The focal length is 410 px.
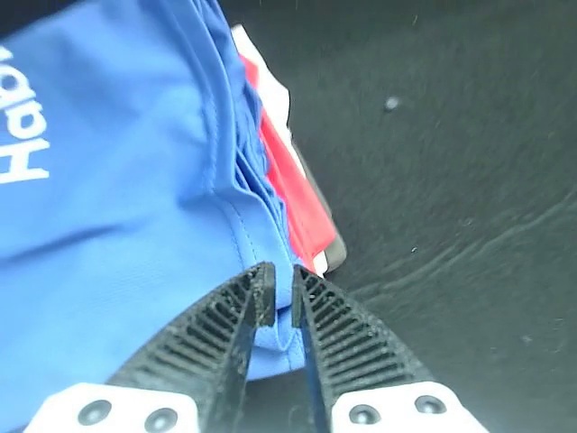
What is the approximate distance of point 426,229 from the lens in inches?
9.66

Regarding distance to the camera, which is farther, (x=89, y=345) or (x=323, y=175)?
(x=323, y=175)

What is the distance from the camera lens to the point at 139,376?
0.083 meters

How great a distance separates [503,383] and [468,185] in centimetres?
11.7

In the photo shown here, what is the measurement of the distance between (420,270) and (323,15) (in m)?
0.166

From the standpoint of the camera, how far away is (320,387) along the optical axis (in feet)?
0.273

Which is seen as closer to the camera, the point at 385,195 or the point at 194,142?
the point at 194,142

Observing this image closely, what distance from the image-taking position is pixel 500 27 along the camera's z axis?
0.863 ft

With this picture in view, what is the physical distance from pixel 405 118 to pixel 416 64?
0.036 m

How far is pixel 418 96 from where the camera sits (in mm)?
254

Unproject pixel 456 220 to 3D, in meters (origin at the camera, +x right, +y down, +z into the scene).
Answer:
(0.104, 0.006, 0.247)

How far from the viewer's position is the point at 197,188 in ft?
0.542

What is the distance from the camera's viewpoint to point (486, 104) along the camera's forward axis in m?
0.257

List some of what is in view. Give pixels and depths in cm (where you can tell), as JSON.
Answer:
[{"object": "white shirt", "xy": [270, 81]}, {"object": "blue shirt", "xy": [108, 179], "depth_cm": 16.3}, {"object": "red shirt", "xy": [289, 194]}]

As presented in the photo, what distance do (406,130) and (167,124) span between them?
5.88 inches

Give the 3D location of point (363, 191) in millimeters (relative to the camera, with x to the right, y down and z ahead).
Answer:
(48, -11, 245)

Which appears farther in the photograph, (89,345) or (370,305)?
(370,305)

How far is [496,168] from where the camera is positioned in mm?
253
